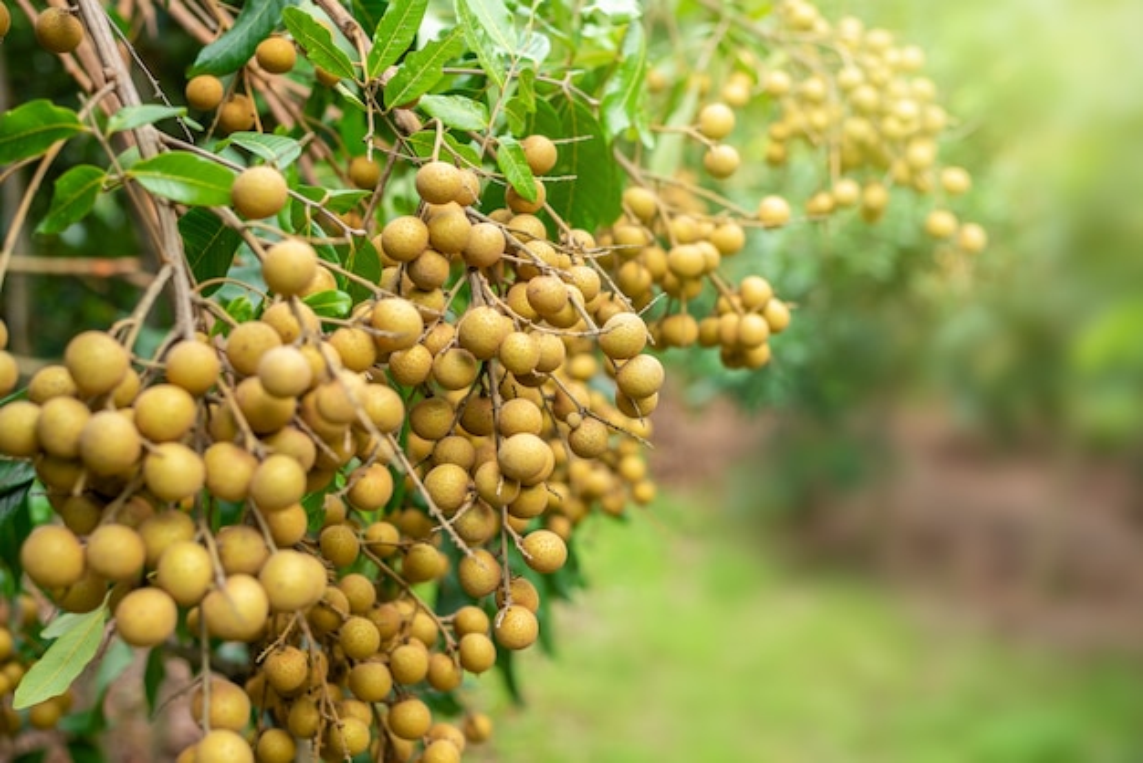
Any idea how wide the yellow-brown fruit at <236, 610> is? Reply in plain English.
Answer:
roughly 0.024 m
